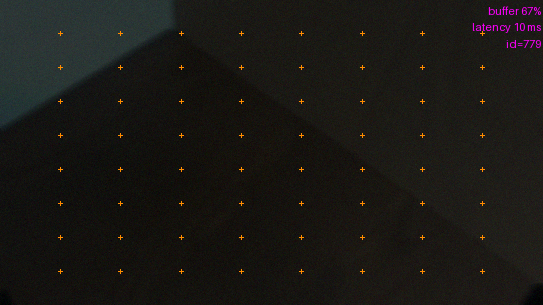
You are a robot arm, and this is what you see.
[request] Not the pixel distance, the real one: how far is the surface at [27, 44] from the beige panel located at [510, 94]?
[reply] about 62.6 cm
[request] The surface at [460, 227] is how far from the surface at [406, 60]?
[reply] about 27.7 cm
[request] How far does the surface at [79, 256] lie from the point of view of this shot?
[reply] about 54.5 cm
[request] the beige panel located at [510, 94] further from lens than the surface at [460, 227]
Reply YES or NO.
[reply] NO
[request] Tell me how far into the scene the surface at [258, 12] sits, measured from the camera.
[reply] about 64.9 cm
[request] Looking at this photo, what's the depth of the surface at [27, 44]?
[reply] about 60.2 cm
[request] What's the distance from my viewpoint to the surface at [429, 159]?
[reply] about 60.2 cm
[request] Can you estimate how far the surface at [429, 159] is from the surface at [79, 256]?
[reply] about 49.0 cm
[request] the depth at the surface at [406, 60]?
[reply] about 53.1 cm
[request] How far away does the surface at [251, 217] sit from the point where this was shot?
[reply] about 60.9 cm
